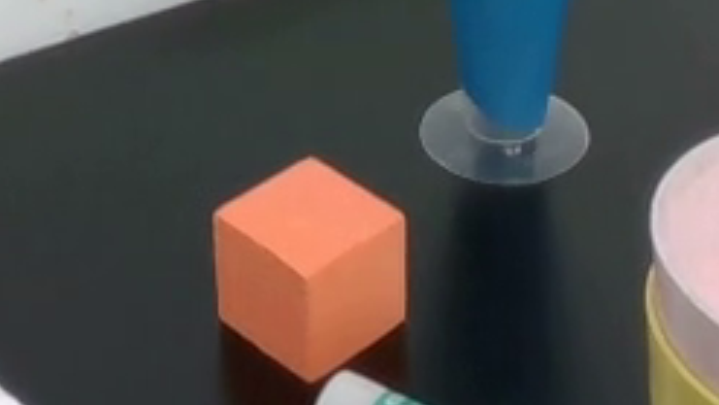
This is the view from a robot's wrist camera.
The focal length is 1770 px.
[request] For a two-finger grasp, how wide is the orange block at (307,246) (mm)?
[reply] 56 millimeters.
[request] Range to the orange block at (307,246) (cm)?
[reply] 44.9 centimeters.
